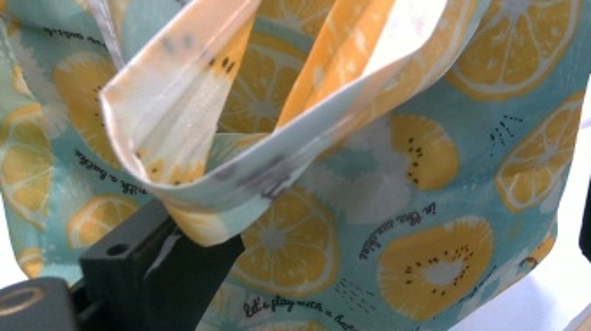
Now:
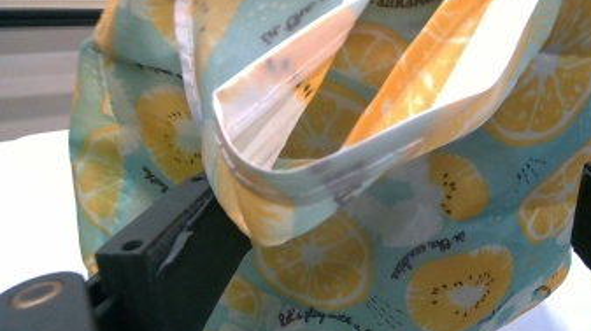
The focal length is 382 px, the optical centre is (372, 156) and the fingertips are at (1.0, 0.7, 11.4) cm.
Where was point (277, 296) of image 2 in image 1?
[240, 286]
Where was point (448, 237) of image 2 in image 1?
[417, 209]
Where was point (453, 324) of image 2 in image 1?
[430, 304]
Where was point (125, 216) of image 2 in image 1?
[60, 208]
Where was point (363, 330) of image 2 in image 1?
[335, 316]
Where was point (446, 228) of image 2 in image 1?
[414, 200]
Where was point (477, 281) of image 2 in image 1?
[454, 256]
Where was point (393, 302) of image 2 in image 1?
[364, 284]
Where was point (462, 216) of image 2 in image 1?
[431, 185]
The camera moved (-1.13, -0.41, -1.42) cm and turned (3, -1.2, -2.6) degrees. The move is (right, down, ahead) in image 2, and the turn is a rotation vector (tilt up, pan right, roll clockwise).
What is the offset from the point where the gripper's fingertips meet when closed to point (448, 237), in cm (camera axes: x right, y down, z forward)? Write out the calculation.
Match in image 1: (417, 209)
Lens distortion: small
Corrected for the turn = (417, 209) rotated by (-3, 1.2, 2.6) degrees = (423, 232)
Shift in x = 423 − 448 = -25 px
Pixels from centre = 423 − 372 = 51 px
Depth = (focal length × move right − pixels from centre × move ahead) ÷ shift = (382 × (-1.13) − 51 × (-1.42)) ÷ (-25) = (-431.66 − (-72.42)) ÷ (-25) = -359.24 ÷ (-25) = 14.4 cm
Right of the camera = (x − centre x) × depth ÷ focal length = (448 − 372) × 14.4 ÷ 382 = 2.9 cm
Down from the camera = (y − centre y) × depth ÷ focal length = (237 − 156) × 14.4 ÷ 382 = 3.1 cm
From the fingertips = (right, down, depth) − fingertips = (2.9, 3.1, 14.4) − (1.0, 0.7, 11.4) = (1.9, 2.4, 3.0) cm
Between the fingers? no
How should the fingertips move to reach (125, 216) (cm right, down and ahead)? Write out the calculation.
Match in image 1: (60, 208)
Lens distortion: small
Corrected for the turn = (60, 208) rotated by (-3, 1.2, 2.6) degrees = (68, 214)
Shift in x = 68 − 125 = -57 px
Pixels from centre = 68 − 372 = -304 px
Depth = (focal length × move right − pixels from centre × move ahead) ÷ shift = (382 × (-1.13) − (-304) × (-1.42)) ÷ (-57) = (-431.66 − 431.68) ÷ (-57) = -863.34 ÷ (-57) = 15.1 cm
Right of the camera = (x − centre x) × depth ÷ focal length = (125 − 372) × 15.1 ÷ 382 = -9.8 cm
Down from the camera = (y − centre y) × depth ÷ focal length = (216 − 156) × 15.1 ÷ 382 = 2.4 cm
From the fingertips = (right, down, depth) − fingertips = (-9.8, 2.4, 15.1) − (1.0, 0.7, 11.4) = (-10.8, 1.7, 3.7) cm
Between the fingers? no
